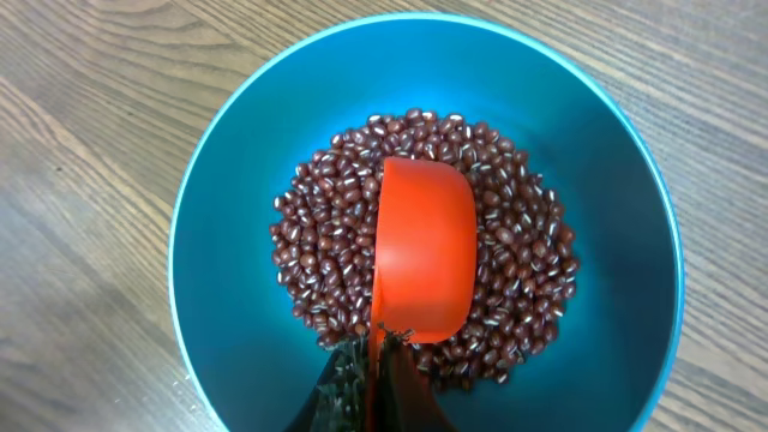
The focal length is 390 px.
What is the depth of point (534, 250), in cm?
15.7
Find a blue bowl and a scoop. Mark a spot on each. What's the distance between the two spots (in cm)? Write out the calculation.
Blue bowl: at (447, 64), depth ≈ 14.4 cm
Scoop: at (427, 226), depth ≈ 11.0 cm
Difference in the image plane ≈ 6.0 cm
Depth difference = 14.4 - 11.0 = 3.4 cm
Total distance = √(difference in the image plane² + depth difference²) = √(6.0² + 3.4²) = 6.9 cm
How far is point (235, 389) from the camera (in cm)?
14.7
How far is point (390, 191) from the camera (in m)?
0.11
